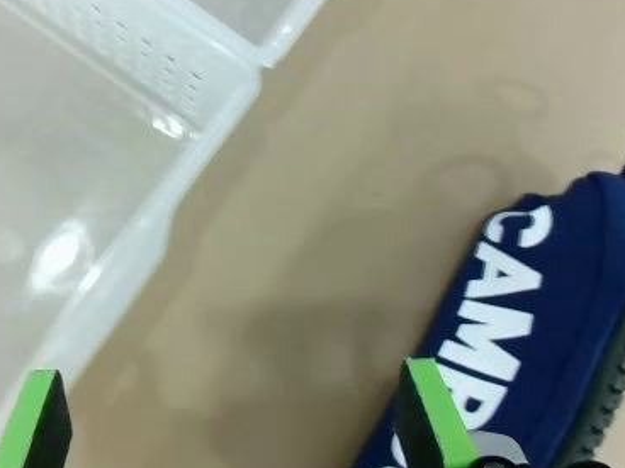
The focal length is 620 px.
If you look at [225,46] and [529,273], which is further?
[529,273]

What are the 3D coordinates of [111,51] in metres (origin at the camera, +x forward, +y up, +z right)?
(0.247, 0.079, -0.085)

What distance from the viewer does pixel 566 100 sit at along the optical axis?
1.041 feet

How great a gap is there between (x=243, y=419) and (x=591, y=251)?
16.1 cm

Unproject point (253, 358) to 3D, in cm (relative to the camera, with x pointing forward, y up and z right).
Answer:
(26.7, -5.5, -2.5)

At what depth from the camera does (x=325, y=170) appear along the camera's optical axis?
282 millimetres

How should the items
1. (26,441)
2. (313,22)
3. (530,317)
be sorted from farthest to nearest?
(313,22) → (530,317) → (26,441)

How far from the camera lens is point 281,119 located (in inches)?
11.02

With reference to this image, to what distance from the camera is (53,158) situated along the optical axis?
9.96 inches

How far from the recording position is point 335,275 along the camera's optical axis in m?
0.278

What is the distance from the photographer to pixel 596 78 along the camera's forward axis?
325mm

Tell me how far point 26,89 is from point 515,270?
229 mm

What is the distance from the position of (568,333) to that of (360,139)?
0.426ft

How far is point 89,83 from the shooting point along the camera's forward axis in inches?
10.21

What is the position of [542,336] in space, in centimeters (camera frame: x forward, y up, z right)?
(22.9, -4.0, 9.1)

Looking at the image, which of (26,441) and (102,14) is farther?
(102,14)

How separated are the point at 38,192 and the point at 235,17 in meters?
0.122

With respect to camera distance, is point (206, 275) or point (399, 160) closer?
point (206, 275)

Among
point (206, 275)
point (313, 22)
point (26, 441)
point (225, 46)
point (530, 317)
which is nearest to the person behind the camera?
point (26, 441)

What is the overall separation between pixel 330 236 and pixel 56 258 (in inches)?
4.80

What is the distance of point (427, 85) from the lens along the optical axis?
29.8 cm

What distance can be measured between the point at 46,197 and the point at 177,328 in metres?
0.081

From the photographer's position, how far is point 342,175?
0.284 metres
